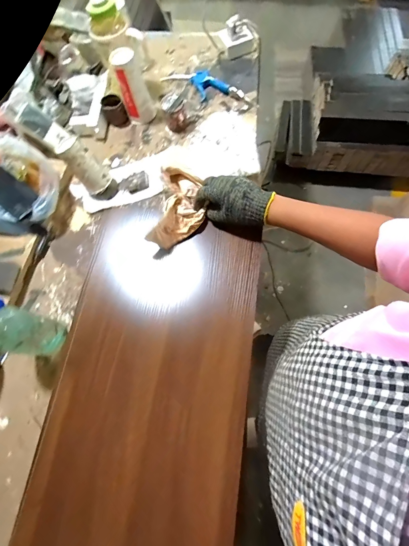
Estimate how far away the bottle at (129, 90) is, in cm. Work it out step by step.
Endpoints: (117, 48), (147, 124)
Real size ≈ 22.2 cm
Size in the image = √((147 - 117)² + (124 - 48)²) = 82 px
Focal length ≈ 270 px
Distance from the camera = focal length · real size / size in the image = 270 · 22.2 / 82 = 73.1 cm
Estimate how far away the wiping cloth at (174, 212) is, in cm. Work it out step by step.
Endpoints: (186, 167), (166, 250)
Real size ≈ 16.8 cm
Size in the image = √((186 - 166)² + (250 - 167)²) = 85 px
Distance from the camera = focal length · real size / size in the image = 270 · 16.8 / 85 = 53.4 cm
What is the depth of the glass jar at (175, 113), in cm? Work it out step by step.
Endpoints: (170, 93), (180, 133)
Real size ≈ 11.4 cm
Size in the image = √((180 - 170)² + (133 - 93)²) = 41 px
Distance from the camera = focal length · real size / size in the image = 270 · 11.4 / 41 = 75.1 cm
